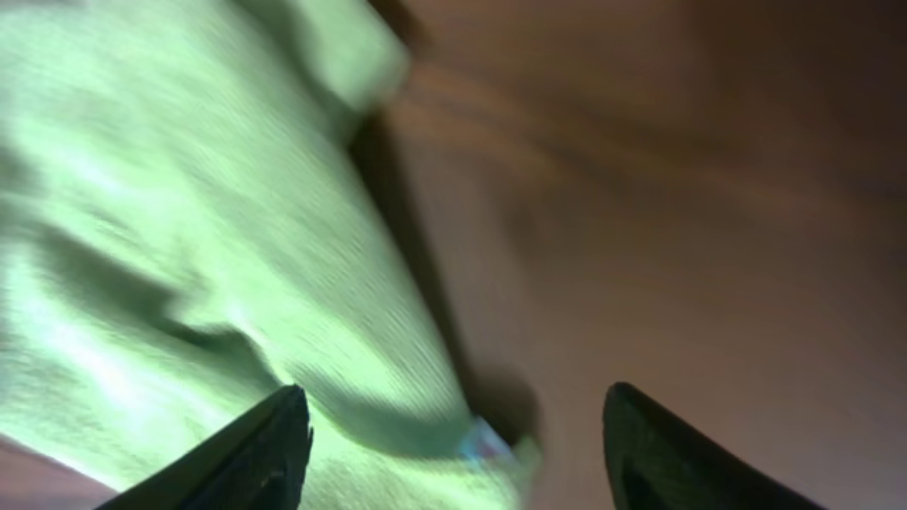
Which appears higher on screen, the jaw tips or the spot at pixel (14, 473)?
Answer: the jaw tips
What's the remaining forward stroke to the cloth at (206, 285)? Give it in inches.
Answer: 4.0
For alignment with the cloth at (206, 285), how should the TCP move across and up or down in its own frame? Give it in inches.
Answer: left by 4.2, down by 0.9
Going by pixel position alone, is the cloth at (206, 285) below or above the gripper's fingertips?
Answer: above
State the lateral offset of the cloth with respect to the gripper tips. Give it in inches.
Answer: left by 4.2
